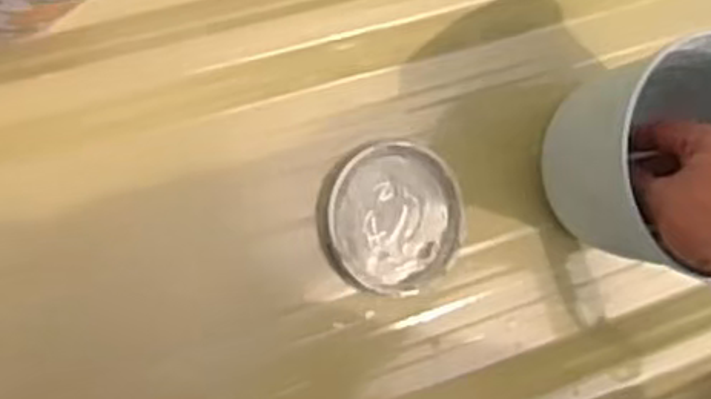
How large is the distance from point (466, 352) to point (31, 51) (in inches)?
13.13

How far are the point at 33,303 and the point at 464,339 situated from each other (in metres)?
0.278

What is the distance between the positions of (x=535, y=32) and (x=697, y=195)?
0.555ft

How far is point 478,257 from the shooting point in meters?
0.654

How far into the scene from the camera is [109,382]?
593mm

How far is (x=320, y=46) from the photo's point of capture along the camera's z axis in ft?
2.060

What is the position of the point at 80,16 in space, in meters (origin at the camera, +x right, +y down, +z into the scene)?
(-0.154, -0.103, 0.553)

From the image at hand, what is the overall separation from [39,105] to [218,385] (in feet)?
0.696

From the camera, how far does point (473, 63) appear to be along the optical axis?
669 millimetres

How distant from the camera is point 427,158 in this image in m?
0.639

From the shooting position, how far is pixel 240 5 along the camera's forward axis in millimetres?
608

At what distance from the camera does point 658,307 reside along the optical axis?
0.717 meters

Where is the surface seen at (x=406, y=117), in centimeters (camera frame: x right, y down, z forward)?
(3.1, -5.2, 65.3)

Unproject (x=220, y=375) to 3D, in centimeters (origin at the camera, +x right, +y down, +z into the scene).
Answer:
(-8.6, 11.2, 63.1)

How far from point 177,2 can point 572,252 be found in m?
0.304

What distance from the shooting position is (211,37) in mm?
602

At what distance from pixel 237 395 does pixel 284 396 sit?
0.032m

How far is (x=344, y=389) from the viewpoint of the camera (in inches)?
26.05
